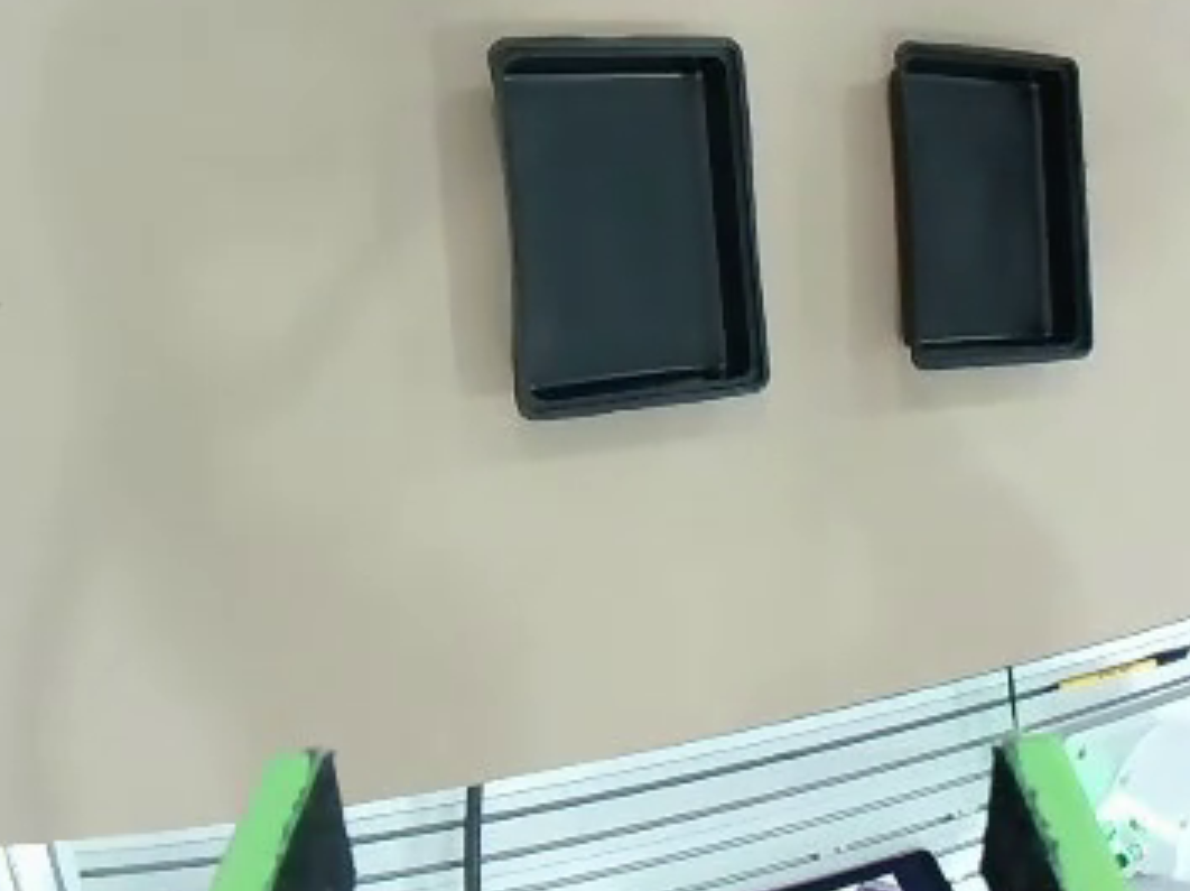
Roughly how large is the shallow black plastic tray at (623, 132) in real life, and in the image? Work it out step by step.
Real span ≈ 18.9 cm
Edge pixels: (616, 41), (643, 406)
Span in pixels = √((643 - 616)² + (406 - 41)²) = 366 px
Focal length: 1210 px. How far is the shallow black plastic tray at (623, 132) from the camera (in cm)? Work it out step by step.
Depth = focal length × real span / span in pixels = 1210 × 18.9 / 366 = 62.5 cm
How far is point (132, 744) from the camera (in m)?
0.556
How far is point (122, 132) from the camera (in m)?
0.536
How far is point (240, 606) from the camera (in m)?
0.574
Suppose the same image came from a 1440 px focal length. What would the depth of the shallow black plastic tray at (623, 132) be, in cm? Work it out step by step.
Depth = focal length × real span / span in pixels = 1440 × 18.9 / 366 = 74.4 cm
